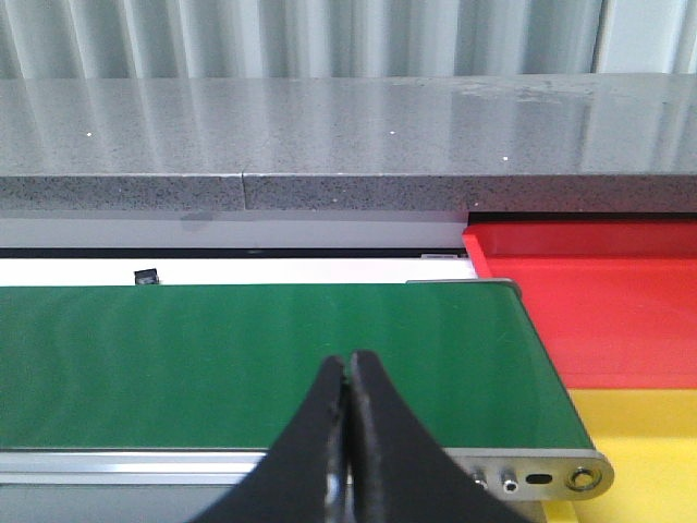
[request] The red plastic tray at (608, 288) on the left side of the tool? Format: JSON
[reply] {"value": false}
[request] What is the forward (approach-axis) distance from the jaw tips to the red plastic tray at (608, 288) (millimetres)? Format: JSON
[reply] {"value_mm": 351}
